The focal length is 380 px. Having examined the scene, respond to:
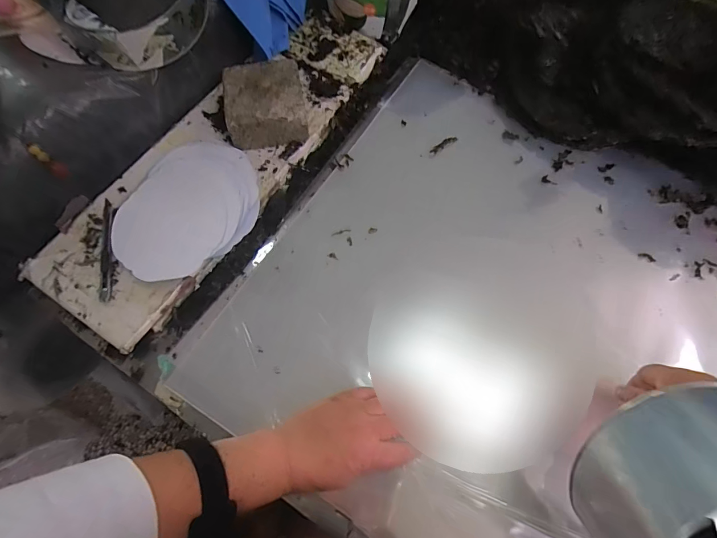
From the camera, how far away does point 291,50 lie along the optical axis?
576mm

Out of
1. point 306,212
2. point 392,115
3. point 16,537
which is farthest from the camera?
point 392,115

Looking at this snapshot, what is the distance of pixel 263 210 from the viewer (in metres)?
0.49

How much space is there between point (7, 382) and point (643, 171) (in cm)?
92.6

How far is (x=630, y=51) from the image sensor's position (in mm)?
443

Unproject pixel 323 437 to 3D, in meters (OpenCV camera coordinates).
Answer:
(-0.032, 0.153, 0.348)

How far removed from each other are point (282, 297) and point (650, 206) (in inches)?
18.61

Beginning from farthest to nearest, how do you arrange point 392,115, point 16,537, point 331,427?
1. point 392,115
2. point 331,427
3. point 16,537

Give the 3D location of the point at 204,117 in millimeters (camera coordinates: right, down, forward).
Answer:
(-216, -212, 536)

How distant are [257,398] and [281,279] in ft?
0.44

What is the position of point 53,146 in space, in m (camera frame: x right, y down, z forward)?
(-0.359, -0.144, 0.450)

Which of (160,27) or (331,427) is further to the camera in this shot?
(160,27)

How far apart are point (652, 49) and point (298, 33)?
46.7 cm

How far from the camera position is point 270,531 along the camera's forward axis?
354 millimetres

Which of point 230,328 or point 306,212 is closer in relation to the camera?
point 230,328

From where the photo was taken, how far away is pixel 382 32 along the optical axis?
58.7cm

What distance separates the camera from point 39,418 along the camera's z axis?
3.477 feet

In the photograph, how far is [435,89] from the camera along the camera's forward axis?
22.30 inches

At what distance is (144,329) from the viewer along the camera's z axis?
0.43 m

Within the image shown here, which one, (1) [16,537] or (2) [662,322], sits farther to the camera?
(2) [662,322]

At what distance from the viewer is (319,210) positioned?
19.33 inches

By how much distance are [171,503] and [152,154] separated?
16.71 inches

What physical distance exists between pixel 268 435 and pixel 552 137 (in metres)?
0.51
